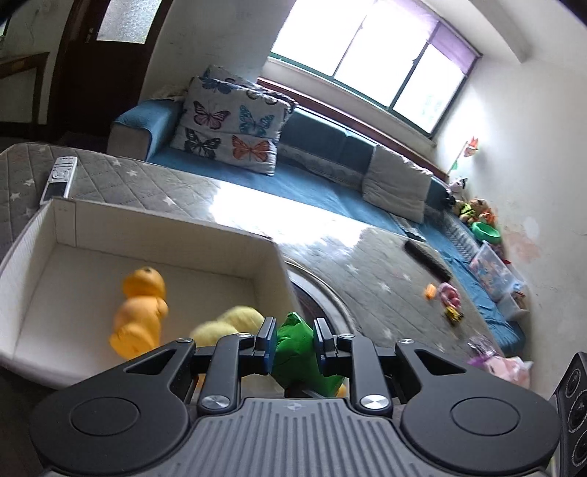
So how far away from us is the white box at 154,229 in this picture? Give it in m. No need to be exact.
Its depth is about 0.27 m.
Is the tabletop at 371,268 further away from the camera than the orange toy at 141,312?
yes
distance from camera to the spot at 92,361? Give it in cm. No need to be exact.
Somewhere near 18 cm.
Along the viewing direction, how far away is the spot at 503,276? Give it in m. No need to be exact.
Roughly 1.54 m from the viewpoint.
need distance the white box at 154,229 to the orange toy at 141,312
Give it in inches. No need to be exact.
4 in
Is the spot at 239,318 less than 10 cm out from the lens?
no
